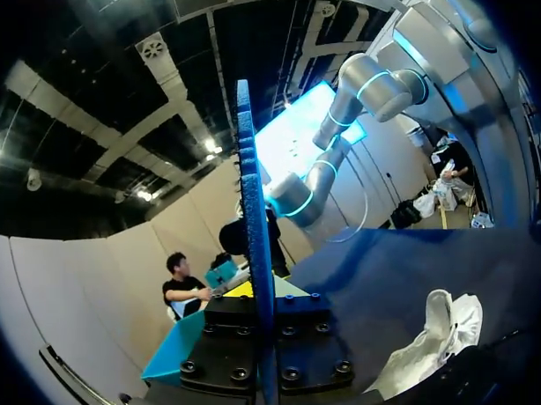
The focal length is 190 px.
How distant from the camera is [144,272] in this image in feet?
6.335

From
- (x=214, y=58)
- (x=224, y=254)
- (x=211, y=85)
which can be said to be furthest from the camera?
(x=211, y=85)

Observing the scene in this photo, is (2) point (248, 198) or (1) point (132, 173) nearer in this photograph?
(2) point (248, 198)

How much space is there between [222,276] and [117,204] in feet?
17.437

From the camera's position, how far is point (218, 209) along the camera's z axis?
92.58 inches

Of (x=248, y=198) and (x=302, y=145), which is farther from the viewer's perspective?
(x=302, y=145)

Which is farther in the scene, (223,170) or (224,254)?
(223,170)

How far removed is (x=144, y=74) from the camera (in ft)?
7.447

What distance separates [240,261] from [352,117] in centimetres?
209.4

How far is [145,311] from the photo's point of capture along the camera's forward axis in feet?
5.314

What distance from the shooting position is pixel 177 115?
370.3cm

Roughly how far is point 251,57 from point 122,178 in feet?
14.938

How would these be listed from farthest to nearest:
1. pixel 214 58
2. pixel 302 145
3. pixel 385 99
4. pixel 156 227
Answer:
1. pixel 214 58
2. pixel 156 227
3. pixel 302 145
4. pixel 385 99

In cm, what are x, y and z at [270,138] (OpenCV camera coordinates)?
(-0.4, -64.9, 181.9)

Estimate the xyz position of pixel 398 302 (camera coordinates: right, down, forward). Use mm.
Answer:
(294, 227, 306)

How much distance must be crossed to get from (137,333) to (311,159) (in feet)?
8.834

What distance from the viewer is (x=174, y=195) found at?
5.759 metres

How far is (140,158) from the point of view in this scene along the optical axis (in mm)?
3919

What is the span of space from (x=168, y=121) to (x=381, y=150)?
4389mm

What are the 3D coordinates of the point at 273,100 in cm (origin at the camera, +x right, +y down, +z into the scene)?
(9.7, -312.5, 512.4)

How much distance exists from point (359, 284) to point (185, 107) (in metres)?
4.623

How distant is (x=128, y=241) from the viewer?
1968 millimetres

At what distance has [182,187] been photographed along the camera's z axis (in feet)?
18.986
